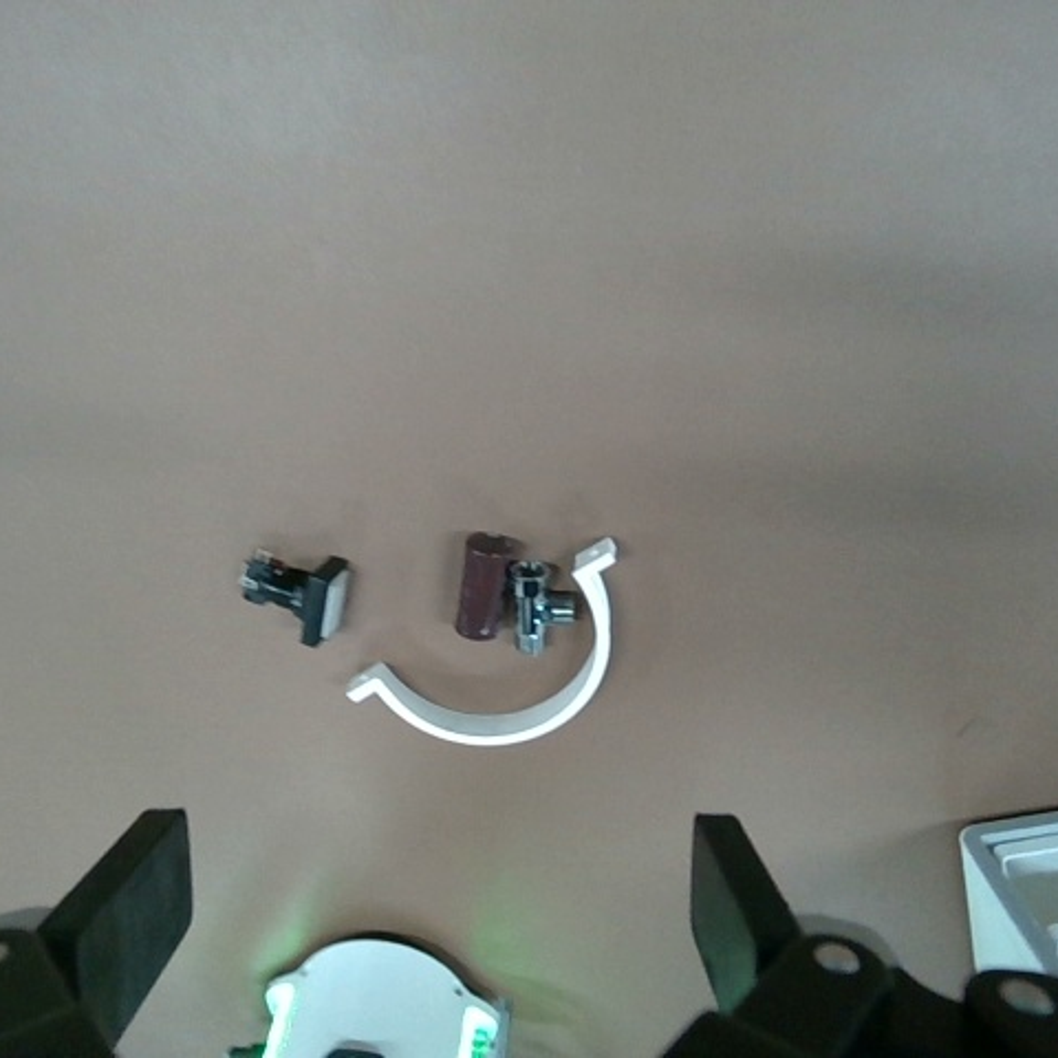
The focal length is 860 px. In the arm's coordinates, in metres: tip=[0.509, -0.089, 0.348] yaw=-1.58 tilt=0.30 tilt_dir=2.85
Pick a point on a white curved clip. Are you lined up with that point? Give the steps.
White curved clip: pixel (470, 728)
Spot straight below the gripper: (528, 417)
Gap right in the image ≈ -0.038 m
Gap up in the image ≈ -0.208 m
Image right, in the arm's axes = (cos(yaw), sin(yaw)) = (cos(-1.58), sin(-1.58)) = (-0.009, -1.000)
Image up, in the arm's axes = (-sin(yaw), cos(yaw)) = (1.000, -0.009)
Move = gap right × image right + gap up × image up = -0.038 × (-0.009, -1.000) + (-0.208) × (1.000, -0.009) = (-0.208, 0.040) m
New position = tip + move = (0.509, -0.089) + (-0.208, 0.040) = (0.301, -0.049) m
Length of the move = √((-0.208)² + 0.040²) = 0.212 m
Lined up (within 0.02 m)? 0.212 ≥ 0.02, so no
